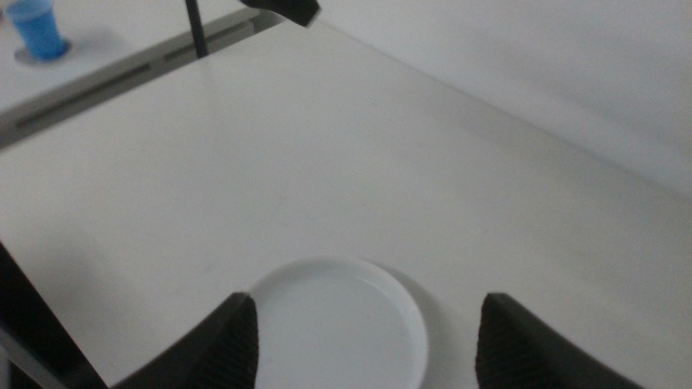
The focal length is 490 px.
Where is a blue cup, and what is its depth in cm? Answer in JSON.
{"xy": [32, 27], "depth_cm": 79.0}
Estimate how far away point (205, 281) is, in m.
0.526
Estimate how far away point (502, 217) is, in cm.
57.2
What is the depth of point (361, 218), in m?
0.577
